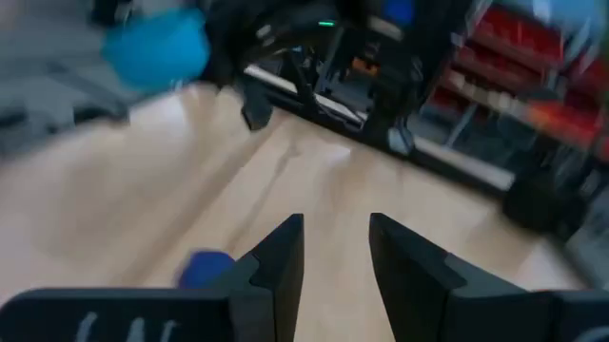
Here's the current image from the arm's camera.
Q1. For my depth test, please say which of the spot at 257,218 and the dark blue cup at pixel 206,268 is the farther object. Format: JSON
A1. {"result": "spot at 257,218"}

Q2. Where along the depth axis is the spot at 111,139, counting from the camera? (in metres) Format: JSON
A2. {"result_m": 0.375}

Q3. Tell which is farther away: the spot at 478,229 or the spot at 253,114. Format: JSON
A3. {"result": "spot at 478,229"}

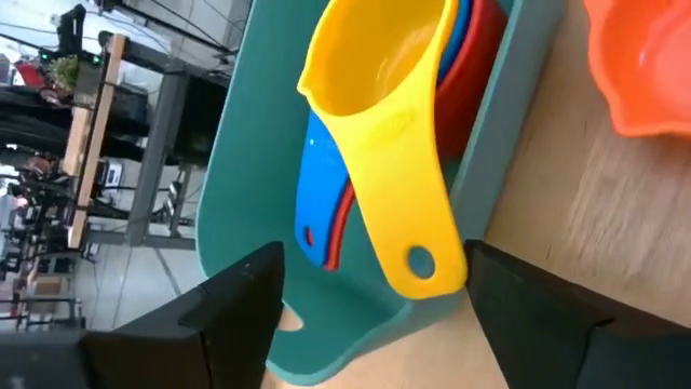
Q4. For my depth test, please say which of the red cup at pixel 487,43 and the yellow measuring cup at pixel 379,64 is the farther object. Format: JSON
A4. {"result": "yellow measuring cup"}

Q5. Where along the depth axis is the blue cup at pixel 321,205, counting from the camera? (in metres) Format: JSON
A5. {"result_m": 0.160}

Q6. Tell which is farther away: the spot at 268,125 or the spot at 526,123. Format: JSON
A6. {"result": "spot at 268,125"}

